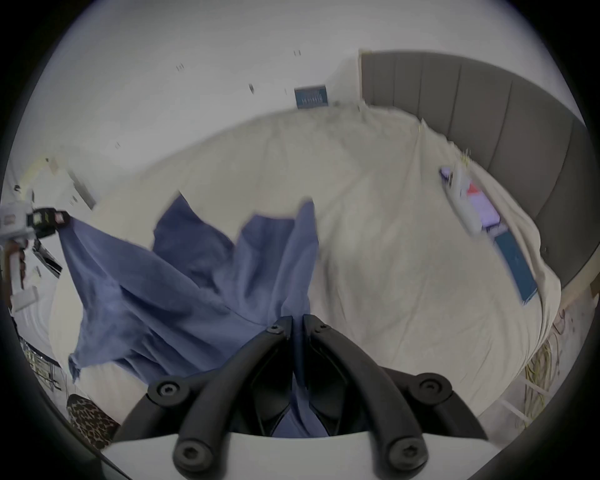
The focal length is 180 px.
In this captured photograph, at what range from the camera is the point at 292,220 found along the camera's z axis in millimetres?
264

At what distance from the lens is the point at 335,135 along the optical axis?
43.2 centimetres

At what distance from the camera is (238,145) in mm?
520

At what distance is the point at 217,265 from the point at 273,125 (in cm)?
60.4

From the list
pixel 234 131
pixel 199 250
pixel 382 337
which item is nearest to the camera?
pixel 382 337

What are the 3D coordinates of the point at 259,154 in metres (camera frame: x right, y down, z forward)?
(-0.109, -0.230, 0.434)

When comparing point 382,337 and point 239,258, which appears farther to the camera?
point 239,258

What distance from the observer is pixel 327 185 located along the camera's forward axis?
1.000 ft

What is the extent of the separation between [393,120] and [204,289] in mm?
701

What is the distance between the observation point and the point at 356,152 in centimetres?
35.6

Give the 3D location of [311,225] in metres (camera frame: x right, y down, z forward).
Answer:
(0.015, -0.021, 0.243)

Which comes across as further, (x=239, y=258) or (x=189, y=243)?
(x=189, y=243)

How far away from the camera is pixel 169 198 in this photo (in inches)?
15.67

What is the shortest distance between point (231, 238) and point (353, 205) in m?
0.199

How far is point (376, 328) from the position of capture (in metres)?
0.166

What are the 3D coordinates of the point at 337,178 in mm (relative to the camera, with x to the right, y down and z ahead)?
(69, -114, 310)

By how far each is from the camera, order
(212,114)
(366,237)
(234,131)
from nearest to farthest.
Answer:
(366,237)
(234,131)
(212,114)

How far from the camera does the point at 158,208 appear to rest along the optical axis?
0.380 m

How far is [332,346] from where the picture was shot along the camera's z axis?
6.9 cm

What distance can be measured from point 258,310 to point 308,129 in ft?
1.773

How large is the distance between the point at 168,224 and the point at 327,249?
28.9 centimetres

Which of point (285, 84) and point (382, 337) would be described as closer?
point (382, 337)

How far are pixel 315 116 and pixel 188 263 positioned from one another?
2.251 ft
